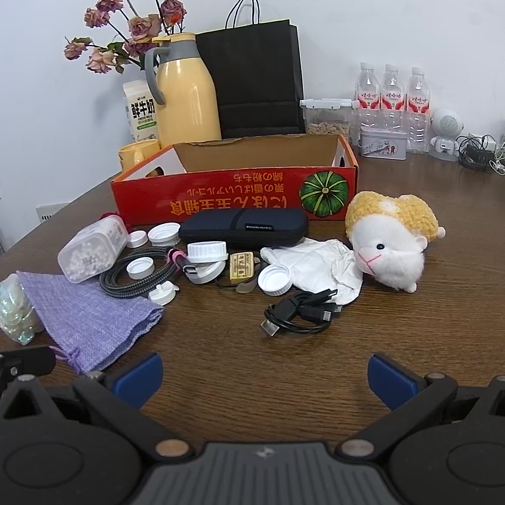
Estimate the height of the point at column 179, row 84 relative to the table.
7.5 inches.

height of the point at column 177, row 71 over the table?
8.7 inches.

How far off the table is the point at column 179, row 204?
1.2 inches.

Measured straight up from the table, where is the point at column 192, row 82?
7.6 inches.

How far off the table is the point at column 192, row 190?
1.9 inches.

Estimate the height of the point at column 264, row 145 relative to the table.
2.1 inches.

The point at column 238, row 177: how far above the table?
2.4 inches.

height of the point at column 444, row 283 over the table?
0.0 inches.

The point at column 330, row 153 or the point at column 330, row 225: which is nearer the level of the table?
The point at column 330, row 225.

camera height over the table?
6.8 inches.

